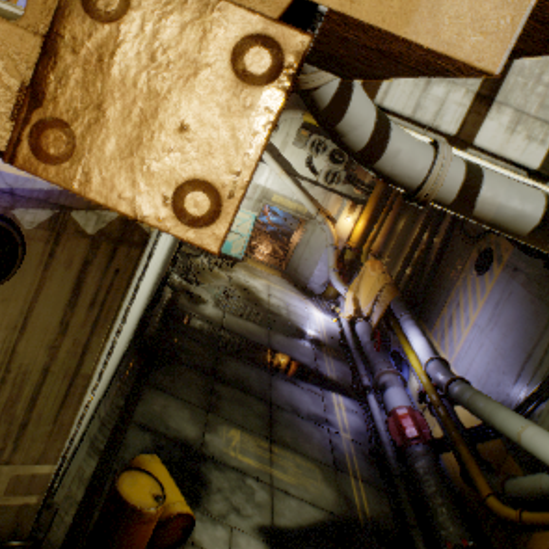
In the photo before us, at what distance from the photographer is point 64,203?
5624 mm

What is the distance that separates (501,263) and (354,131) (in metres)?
12.9

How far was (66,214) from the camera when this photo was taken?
18.7 ft

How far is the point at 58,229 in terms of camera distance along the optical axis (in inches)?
226

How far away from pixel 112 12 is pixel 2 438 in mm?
6643

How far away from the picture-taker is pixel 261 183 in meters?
23.9

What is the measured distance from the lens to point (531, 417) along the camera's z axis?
45.2ft

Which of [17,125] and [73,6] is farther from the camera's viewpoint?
[17,125]

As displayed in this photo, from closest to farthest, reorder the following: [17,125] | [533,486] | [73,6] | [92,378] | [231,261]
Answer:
[73,6] < [17,125] < [92,378] < [533,486] < [231,261]

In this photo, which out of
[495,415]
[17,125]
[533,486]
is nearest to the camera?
[17,125]

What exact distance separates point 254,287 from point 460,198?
1713 cm

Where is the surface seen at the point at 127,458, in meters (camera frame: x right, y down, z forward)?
(-2.69, 3.19, 11.18)

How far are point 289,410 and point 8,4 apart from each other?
47.9ft

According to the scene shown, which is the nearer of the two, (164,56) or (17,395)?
(164,56)

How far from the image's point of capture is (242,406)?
14668 mm

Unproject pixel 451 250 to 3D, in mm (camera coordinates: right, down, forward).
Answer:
(5582, -974, 20448)

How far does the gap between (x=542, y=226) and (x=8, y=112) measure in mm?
5435

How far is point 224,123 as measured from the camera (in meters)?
1.04

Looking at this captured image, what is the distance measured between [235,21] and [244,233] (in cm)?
2321

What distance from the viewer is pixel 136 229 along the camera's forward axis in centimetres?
623

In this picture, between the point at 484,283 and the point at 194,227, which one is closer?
the point at 194,227

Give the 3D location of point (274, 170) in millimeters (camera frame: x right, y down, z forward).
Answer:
(-56, -4216, 23496)

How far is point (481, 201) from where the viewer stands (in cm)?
560
